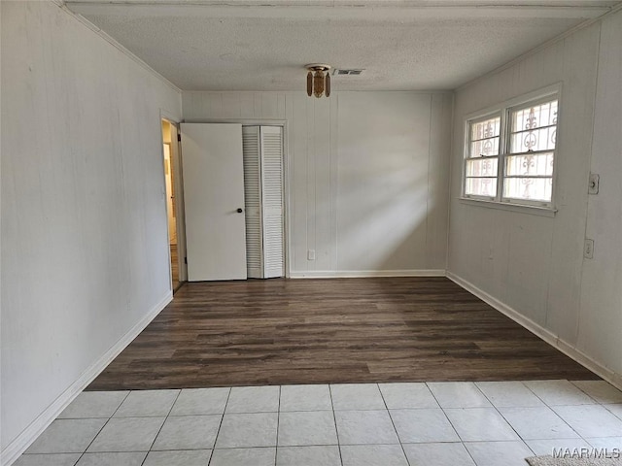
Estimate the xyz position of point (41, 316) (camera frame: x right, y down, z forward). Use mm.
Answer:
(-1405, 433, 2031)

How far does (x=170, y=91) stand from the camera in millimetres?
4309

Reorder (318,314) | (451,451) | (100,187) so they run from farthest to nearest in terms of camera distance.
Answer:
(318,314), (100,187), (451,451)

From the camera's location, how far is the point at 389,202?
500 centimetres

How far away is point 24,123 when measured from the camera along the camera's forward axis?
6.30 feet

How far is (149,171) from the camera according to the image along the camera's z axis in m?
3.62

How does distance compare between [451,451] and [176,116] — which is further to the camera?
[176,116]

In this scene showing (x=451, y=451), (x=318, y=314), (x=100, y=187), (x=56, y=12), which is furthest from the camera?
(x=318, y=314)

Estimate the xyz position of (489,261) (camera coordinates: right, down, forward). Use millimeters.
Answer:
(1831, 294, 4004)

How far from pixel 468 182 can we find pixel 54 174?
4074mm

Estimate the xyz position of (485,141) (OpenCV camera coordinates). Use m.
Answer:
(1.87, -0.98, 4.17)

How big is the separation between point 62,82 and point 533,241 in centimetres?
358

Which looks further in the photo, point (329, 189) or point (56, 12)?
point (329, 189)

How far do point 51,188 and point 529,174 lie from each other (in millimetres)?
3542

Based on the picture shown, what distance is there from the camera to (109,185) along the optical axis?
2836 millimetres

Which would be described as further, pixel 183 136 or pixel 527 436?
pixel 183 136

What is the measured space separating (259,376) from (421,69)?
10.3 ft

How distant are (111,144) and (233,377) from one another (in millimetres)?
1896

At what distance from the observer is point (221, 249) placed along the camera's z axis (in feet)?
15.9

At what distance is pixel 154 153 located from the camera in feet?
12.2

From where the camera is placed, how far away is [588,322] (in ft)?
8.65

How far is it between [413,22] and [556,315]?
2383 millimetres

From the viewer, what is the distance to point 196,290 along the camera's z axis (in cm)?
454
